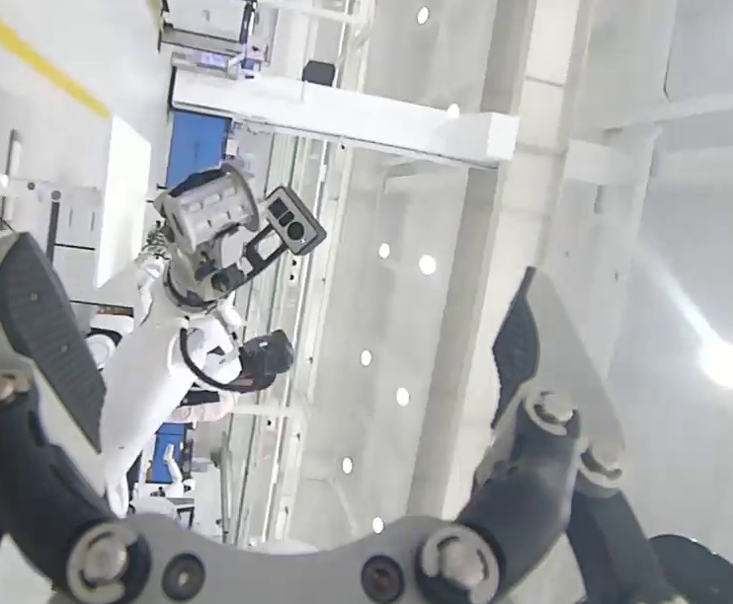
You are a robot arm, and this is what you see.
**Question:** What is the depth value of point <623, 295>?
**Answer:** 525 cm

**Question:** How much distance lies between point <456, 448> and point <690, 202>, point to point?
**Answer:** 398 cm

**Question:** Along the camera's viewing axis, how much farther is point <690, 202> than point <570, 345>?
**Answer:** 450 cm

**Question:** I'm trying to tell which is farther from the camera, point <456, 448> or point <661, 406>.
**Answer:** point <456, 448>

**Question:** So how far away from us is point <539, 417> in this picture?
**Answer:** 9 cm

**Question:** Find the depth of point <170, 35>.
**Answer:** 497 cm

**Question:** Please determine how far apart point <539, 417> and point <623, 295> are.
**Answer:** 576 cm

